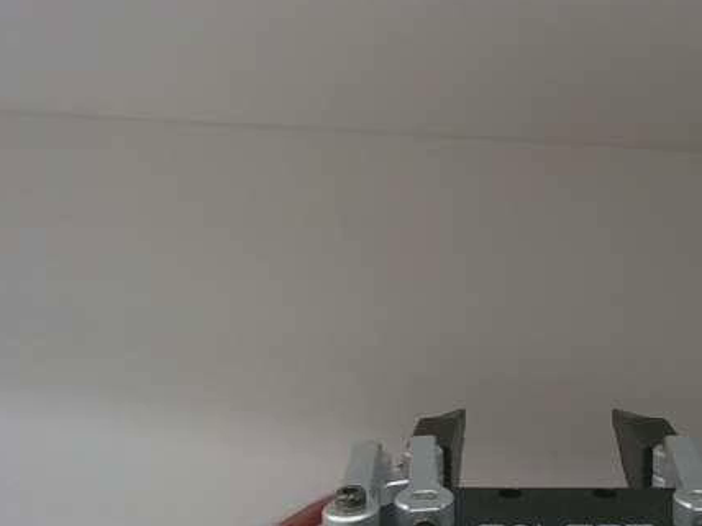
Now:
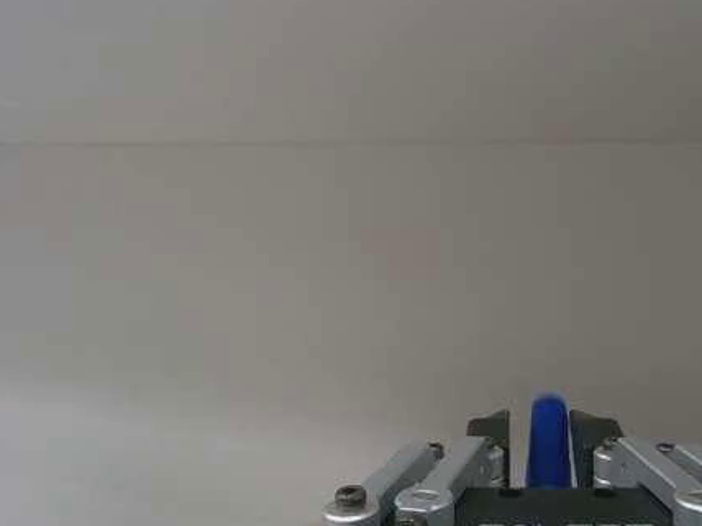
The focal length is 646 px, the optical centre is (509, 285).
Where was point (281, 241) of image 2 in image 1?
[215, 228]
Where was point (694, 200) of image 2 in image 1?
[645, 205]
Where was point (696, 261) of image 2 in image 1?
[645, 264]
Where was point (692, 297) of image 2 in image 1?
[641, 298]
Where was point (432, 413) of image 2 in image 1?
[375, 411]
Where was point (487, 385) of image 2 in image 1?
[435, 382]
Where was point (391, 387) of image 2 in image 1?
[332, 384]
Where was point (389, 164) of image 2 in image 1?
[338, 154]
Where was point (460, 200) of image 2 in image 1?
[412, 194]
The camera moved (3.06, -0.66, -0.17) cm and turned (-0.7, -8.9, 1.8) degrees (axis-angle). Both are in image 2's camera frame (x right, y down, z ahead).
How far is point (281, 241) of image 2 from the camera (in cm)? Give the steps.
In image 1: (215, 228)
Lens distortion: small
With the camera's turn undone = (215, 228) rotated by (0.7, 8.9, -1.8) degrees = (327, 231)
Disparity in x = 327 - 281 = 46 px
Pixels from centre = 327 - 509 = -182 px
Depth = (focal length · move right - pixels from centre · move ahead) / disparity = (646 · 3.06 - (-182) · (-0.17)) / 46 = (1976.76 - 30.94) / 46 = 1945.82 / 46 = 42.3 cm
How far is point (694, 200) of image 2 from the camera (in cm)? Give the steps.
In image 1: (645, 205)
Lens distortion: small
With the camera's turn undone = (645, 205) rotated by (0.7, 8.9, -1.8) degrees = (752, 187)
Disparity in x = 752 - 694 = 58 px
Pixels from centre = 752 - 509 = 243 px
Depth = (focal length · move right - pixels from centre · move ahead) / disparity = (646 · 3.06 - 243 · (-0.17)) / 58 = (1976.76 - (-41.31)) / 58 = 2018.07 / 58 = 34.8 cm
